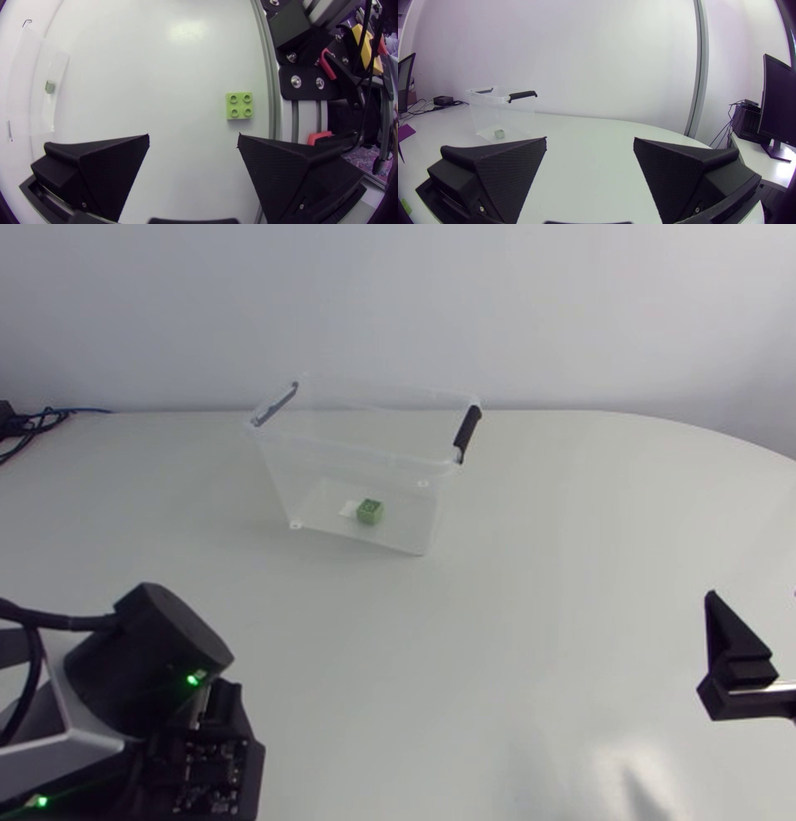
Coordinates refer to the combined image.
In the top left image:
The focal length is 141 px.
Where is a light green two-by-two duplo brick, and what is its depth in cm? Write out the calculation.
Location: (239, 105)
Edges: (238, 92), (239, 119)
Apparent size = sqrt((239 - 238)^2 + (119 - 92)^2) = 27 px
Actual size ≈ 3.2 cm
Depth = focal length * actual size / apparent size = 141 * 3.2 / 27 = 16.7 cm
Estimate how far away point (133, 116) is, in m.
0.198
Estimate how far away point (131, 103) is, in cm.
20.1
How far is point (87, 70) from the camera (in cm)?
23.0
